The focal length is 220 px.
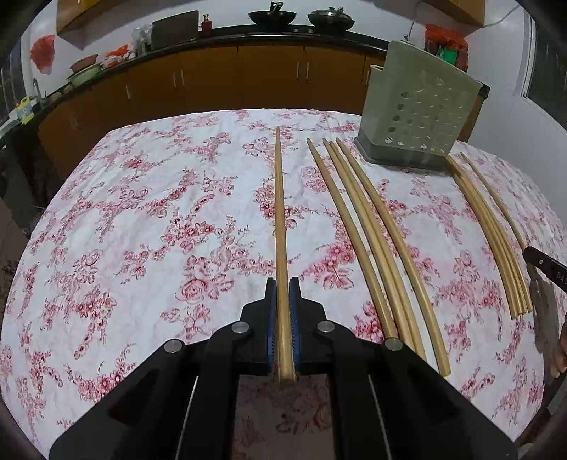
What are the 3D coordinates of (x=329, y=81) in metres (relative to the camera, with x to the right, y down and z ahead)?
(0.289, -0.908, 1.097)

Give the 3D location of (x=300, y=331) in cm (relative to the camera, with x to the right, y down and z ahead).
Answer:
(0.6, 3.7, 7.4)

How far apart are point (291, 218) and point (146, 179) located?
0.161 meters

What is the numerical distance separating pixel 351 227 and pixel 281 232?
55 millimetres

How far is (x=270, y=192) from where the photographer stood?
0.186 metres

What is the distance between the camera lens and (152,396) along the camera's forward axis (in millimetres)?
39

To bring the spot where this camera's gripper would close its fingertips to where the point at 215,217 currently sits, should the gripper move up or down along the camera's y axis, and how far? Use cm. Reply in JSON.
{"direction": "up", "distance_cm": 4.5}

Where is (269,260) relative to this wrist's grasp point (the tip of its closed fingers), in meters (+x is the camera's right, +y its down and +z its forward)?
(-0.008, -0.014, 0.014)

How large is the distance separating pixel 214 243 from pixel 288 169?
0.106 m

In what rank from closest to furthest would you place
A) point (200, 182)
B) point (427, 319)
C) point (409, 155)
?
1. point (427, 319)
2. point (200, 182)
3. point (409, 155)

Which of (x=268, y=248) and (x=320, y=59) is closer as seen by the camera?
(x=268, y=248)

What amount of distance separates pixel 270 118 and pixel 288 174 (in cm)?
14.2

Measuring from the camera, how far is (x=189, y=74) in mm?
993

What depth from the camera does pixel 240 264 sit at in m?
0.141

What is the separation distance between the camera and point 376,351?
62mm

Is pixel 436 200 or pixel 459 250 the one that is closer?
pixel 459 250

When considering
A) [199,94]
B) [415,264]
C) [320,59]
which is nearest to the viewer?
[415,264]

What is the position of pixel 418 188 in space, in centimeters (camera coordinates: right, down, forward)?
(15.1, -4.6, 20.6)

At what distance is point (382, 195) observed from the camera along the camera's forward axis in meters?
0.193

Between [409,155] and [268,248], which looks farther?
[409,155]

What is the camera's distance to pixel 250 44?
894 millimetres

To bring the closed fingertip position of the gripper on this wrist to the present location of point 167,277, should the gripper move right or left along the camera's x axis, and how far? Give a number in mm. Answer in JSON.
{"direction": "left", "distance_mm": 77}

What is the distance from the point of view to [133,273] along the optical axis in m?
0.129

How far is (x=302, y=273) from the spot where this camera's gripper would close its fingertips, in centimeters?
1.7

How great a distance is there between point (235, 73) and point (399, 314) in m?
1.390

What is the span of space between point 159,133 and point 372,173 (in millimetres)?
297

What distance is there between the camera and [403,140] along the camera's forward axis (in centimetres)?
20.6
